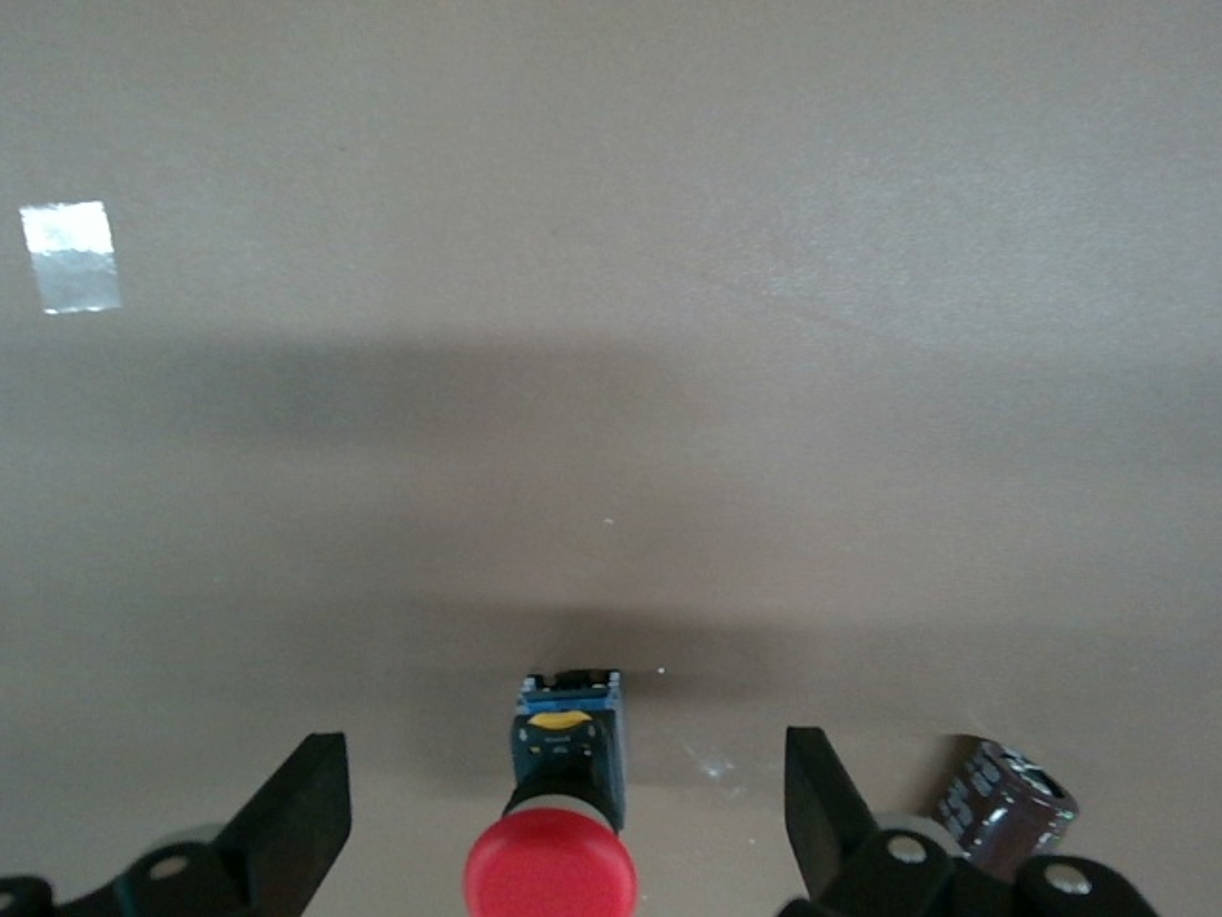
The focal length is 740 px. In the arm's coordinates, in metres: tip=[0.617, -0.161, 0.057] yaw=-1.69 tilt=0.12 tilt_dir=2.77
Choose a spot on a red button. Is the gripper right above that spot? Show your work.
Red button: pixel (545, 860)
Going straight down, the gripper lands at: (590, 624)
Offset right in the picture ≈ -0.005 m
Offset up in the picture ≈ -0.019 m
Picture right, in the arm's axes = (cos(yaw), sin(yaw)) = (cos(-1.69), sin(-1.69)) = (-0.119, -0.993)
Picture up, in the arm's axes = (-sin(yaw), cos(yaw)) = (0.993, -0.119)
Move = offset right · picture right + offset up · picture up = -0.005 · (-0.119, -0.993) + (-0.019) · (0.993, -0.119) = (-0.018, 0.007) m
Goal = tip + move = (0.617, -0.161) + (-0.018, 0.007) = (0.599, -0.154) m
Distance to move = √((-0.018)² + 0.007²) = 0.019 m
Lined up (within 0.02 m)? 0.019 < 0.02, so yes
